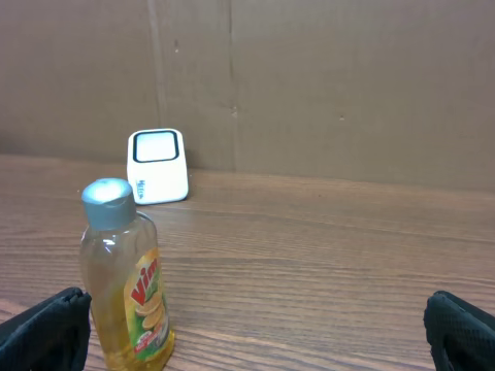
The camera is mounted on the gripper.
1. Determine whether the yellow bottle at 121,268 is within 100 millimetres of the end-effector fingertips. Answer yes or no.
No
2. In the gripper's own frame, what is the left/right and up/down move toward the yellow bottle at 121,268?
98 millimetres to the left / 74 millimetres down
